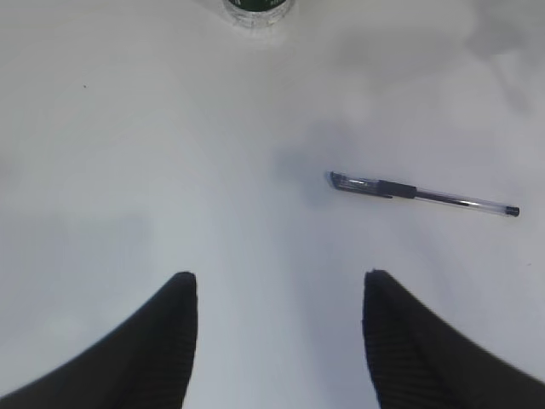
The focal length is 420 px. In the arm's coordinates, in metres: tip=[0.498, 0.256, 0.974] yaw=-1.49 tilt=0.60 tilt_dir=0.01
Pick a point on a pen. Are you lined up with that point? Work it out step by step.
Pen: at (356, 185)
Going straight down, the gripper lands at: (264, 292)
Offset right in the picture ≈ 0.072 m
Offset up in the picture ≈ 0.082 m
Picture right, in the arm's axes = (cos(yaw), sin(yaw)) = (cos(-1.49), sin(-1.49)) = (0.081, -0.997)
Picture up, in the arm's axes = (-sin(yaw), cos(yaw)) = (0.997, 0.081)
Move = offset right × picture right + offset up × picture up = 0.072 × (0.081, -0.997) + 0.082 × (0.997, 0.081) = (0.088, -0.065) m
Goal = tip + move = (0.498, 0.256) + (0.088, -0.065) = (0.586, 0.191) m
Length of the move = √(0.088² + (-0.065)²) = 0.109 m
Lined up (within 0.02 m)? 0.109 ≥ 0.02, so no
